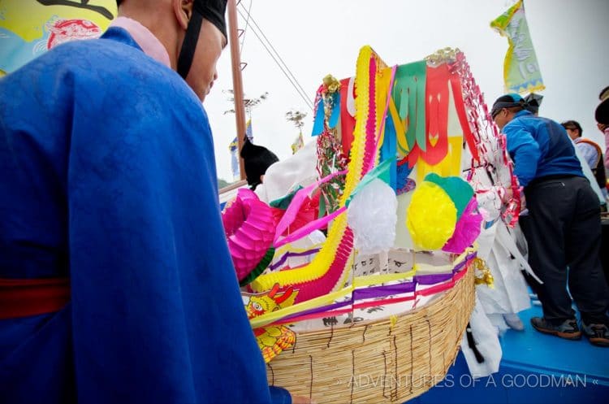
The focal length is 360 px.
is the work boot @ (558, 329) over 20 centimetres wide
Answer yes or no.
no

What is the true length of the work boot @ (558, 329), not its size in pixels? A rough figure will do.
27 centimetres

